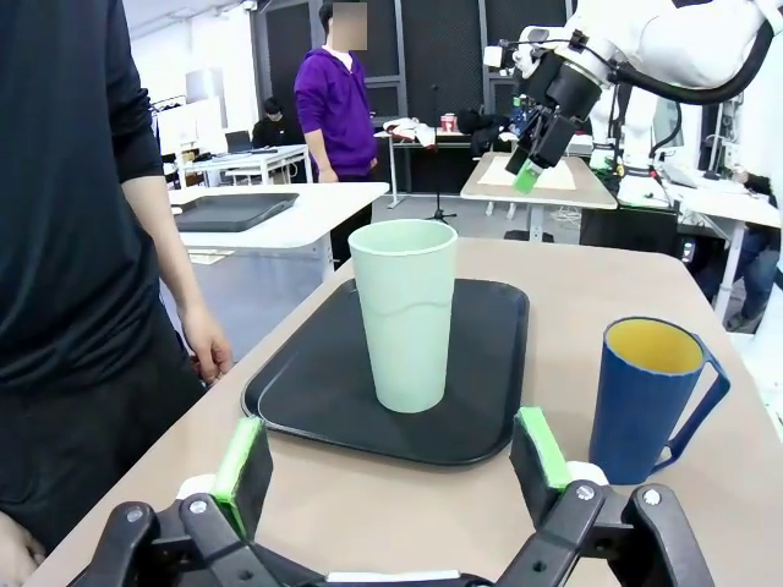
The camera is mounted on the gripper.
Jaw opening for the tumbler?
Close to 73 mm.
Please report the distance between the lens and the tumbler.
Around 343 mm.
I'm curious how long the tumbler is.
Looks like 175 mm.
